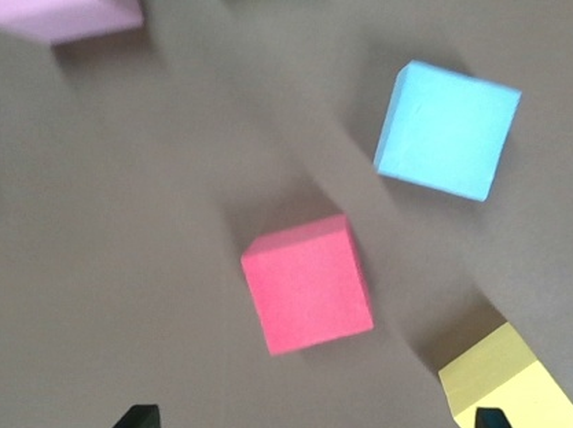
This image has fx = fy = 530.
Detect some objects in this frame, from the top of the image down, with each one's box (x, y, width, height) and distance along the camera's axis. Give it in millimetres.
- blue cube: [374, 60, 147, 140]; 279 mm
- pink cube: [242, 214, 132, 141]; 297 mm

